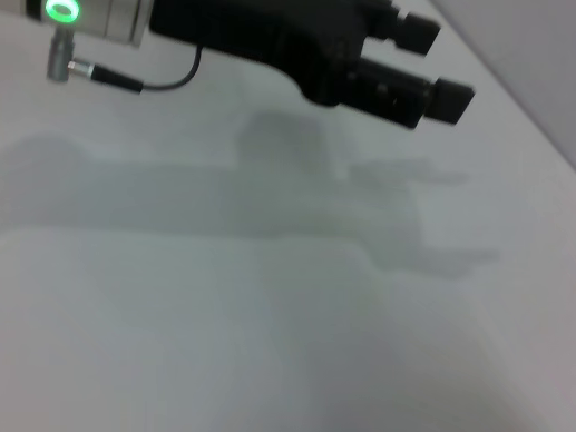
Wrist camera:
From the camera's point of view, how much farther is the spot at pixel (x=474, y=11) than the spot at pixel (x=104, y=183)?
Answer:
4.4 inches
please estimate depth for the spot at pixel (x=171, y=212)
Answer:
16.8 inches
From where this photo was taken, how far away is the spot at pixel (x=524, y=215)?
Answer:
17.7 inches
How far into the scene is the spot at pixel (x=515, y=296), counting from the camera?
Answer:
16.1 inches
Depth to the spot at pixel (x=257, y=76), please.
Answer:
20.2 inches
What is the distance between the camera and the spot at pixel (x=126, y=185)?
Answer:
17.2 inches
